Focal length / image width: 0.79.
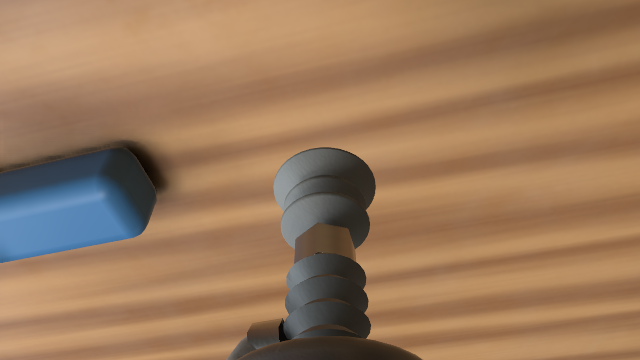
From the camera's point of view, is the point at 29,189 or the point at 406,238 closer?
the point at 29,189

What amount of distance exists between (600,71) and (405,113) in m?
0.110

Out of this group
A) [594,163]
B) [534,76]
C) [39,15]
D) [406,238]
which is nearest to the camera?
[39,15]

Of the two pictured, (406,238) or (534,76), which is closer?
(534,76)

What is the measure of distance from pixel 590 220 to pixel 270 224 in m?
0.227

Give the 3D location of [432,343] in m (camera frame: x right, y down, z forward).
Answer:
(0.102, 0.148, 0.461)

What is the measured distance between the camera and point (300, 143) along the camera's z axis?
31.8cm

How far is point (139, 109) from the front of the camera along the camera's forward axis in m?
0.302

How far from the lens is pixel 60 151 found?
322 mm

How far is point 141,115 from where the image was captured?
30.5cm

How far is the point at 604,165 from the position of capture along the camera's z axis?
0.330 metres

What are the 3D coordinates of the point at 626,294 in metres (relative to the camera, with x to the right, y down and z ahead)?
(0.250, 0.093, 0.416)

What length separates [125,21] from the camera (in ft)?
0.877

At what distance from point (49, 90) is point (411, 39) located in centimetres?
20.7

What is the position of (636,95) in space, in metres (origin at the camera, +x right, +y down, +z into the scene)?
(0.184, -0.049, 0.297)

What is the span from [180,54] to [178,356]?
0.308 m

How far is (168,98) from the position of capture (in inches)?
11.70

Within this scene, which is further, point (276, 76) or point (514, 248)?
point (514, 248)

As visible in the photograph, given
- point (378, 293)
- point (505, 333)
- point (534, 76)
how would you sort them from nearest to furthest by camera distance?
point (534, 76), point (378, 293), point (505, 333)

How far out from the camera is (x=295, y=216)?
11.1cm

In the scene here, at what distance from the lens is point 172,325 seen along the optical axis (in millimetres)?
442

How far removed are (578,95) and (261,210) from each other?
212 mm

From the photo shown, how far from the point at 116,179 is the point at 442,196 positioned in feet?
0.680
